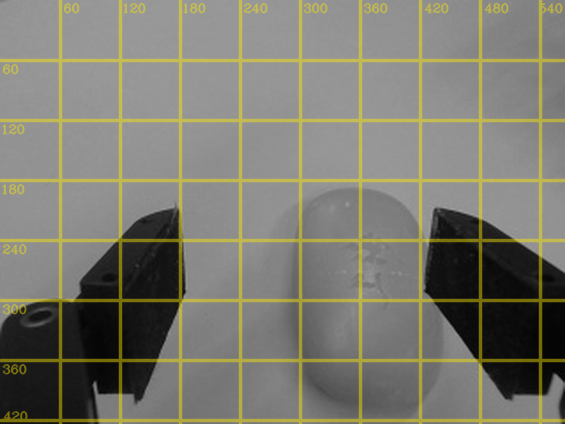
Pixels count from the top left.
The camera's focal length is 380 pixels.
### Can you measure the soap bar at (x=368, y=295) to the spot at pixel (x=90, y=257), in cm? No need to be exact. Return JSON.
{"value_cm": 12}

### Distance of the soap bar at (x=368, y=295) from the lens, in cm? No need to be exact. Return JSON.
{"value_cm": 14}

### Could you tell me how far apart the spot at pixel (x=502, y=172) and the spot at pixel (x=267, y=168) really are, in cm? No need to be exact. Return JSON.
{"value_cm": 13}

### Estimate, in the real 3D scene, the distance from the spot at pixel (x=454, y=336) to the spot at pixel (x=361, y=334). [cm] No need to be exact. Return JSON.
{"value_cm": 5}

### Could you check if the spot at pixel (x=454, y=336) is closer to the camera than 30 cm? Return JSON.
{"value": true}

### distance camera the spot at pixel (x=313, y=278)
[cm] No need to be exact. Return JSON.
{"value_cm": 15}

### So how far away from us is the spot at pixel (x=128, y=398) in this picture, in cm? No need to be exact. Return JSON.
{"value_cm": 14}

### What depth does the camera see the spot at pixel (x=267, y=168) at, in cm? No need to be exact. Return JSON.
{"value_cm": 21}

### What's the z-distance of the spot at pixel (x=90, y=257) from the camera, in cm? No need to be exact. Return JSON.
{"value_cm": 17}

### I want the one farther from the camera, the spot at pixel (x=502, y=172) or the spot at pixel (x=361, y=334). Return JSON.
{"value": "spot at pixel (x=502, y=172)"}

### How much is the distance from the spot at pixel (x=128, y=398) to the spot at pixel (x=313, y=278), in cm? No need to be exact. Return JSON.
{"value_cm": 8}

